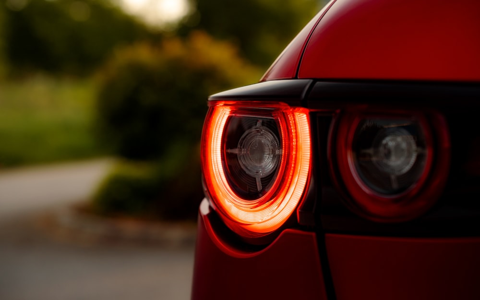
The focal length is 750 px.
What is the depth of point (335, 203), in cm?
70.0
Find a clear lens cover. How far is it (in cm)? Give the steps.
Pixel: (252, 154)
Endpoints: (252, 117), (252, 198)
Apparent size = 198 - 117 = 81 px
Physical size ≈ 8.3 cm
Distance from the camera = focal length * physical size / apparent size = 750 * 8.3 / 81 = 76.9 cm
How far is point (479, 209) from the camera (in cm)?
66.7
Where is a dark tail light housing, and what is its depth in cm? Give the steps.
Pixel: (390, 162)
Endpoints: (330, 146), (446, 176)
Apparent size = sqrt((446 - 330)^2 + (176 - 146)^2) = 120 px
Physical size ≈ 10.9 cm
Distance from the camera = focal length * physical size / apparent size = 750 * 10.9 / 120 = 68.1 cm
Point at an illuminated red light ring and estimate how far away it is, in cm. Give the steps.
Pixel: (283, 182)
Endpoints: (243, 235), (275, 104)
Apparent size = sqrt((275 - 243)^2 + (235 - 104)^2) = 135 px
Physical size ≈ 13.6 cm
Distance from the camera = focal length * physical size / apparent size = 750 * 13.6 / 135 = 75.6 cm
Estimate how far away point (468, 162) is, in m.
0.67
